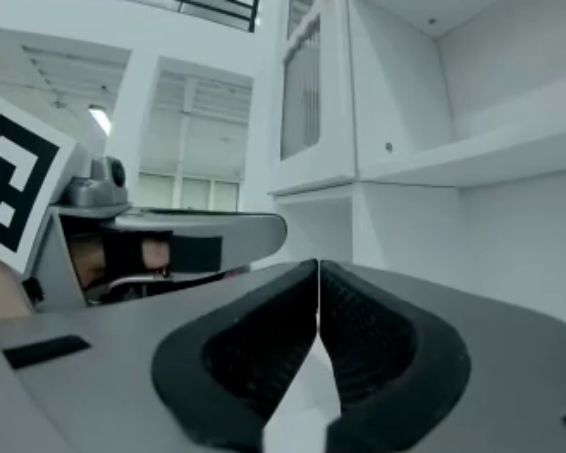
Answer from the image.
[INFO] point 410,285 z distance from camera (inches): 3.5
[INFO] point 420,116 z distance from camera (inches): 13.6
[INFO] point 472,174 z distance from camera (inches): 10.0
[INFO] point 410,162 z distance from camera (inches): 8.9
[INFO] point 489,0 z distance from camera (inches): 9.6
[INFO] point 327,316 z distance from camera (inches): 4.6
